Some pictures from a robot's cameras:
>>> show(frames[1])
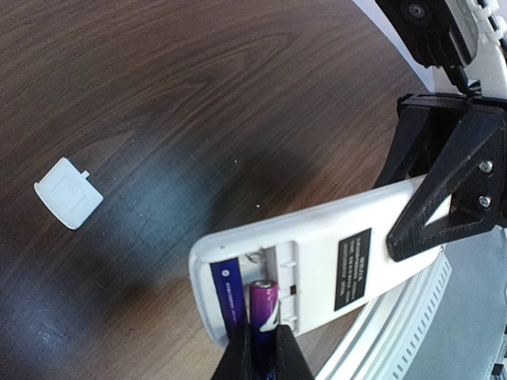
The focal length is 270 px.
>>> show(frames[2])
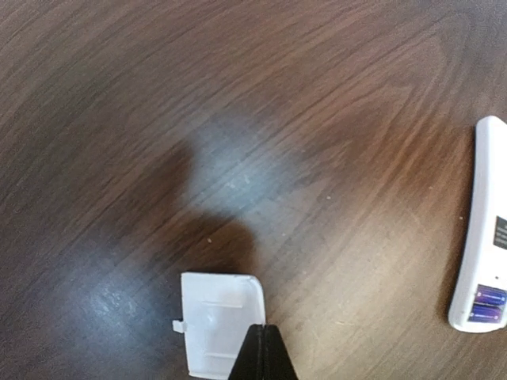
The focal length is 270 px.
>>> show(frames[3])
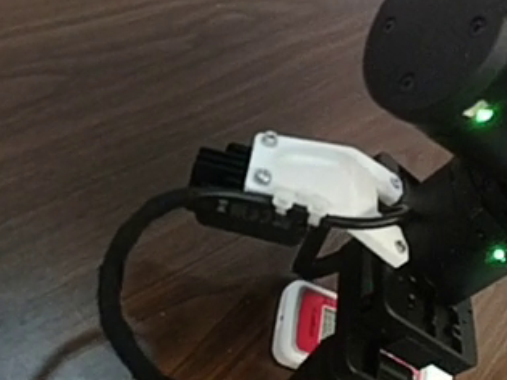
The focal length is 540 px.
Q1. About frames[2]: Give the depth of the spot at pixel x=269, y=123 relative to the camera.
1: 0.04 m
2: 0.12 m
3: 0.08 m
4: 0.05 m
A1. 2

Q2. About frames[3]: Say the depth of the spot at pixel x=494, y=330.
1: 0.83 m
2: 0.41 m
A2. 2

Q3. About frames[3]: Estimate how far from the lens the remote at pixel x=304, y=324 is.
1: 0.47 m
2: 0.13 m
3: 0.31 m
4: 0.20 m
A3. 3

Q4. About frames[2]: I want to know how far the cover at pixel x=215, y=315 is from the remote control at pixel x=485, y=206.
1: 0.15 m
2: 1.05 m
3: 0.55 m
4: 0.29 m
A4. 1

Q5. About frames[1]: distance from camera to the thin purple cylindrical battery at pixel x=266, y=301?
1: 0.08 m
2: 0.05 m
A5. 1

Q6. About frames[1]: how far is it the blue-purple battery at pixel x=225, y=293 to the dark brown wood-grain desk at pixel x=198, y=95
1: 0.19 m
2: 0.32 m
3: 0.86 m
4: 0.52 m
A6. 1

